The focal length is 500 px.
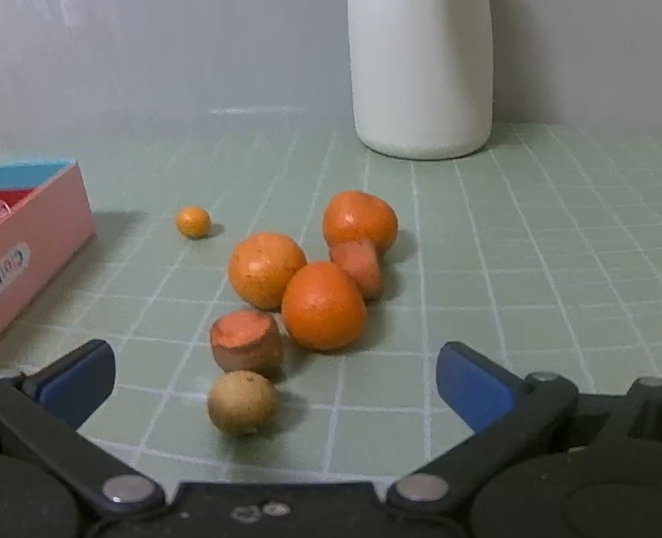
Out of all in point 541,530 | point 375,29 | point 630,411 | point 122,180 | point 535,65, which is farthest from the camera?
point 535,65

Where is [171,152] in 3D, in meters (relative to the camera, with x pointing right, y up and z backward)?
(-0.162, 0.119, -0.482)

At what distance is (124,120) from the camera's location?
0.572 metres

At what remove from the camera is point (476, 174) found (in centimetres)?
38.8

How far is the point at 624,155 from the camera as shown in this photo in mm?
407

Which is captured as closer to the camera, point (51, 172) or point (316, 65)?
point (51, 172)

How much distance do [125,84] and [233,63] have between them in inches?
5.79

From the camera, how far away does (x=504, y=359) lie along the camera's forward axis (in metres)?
0.216

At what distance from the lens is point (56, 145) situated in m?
0.562

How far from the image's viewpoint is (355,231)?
0.267 m

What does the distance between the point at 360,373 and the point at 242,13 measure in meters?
0.434

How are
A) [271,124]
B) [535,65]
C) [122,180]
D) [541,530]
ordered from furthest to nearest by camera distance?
1. [271,124]
2. [535,65]
3. [122,180]
4. [541,530]

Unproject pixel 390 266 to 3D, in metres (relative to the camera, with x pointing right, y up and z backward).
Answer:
(0.034, 0.001, -0.286)

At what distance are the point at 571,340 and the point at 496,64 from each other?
0.365 metres

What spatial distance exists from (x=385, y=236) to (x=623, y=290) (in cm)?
14.2

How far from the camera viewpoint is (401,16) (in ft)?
1.152

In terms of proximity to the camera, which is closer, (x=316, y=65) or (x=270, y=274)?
(x=270, y=274)

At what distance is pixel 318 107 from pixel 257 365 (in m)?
0.397

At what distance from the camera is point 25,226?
25.8 cm

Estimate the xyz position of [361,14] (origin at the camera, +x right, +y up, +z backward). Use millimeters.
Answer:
(29, 208, -372)

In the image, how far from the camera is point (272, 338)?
20.5cm

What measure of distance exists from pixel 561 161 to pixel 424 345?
0.870 feet

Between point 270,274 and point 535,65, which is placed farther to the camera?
point 535,65
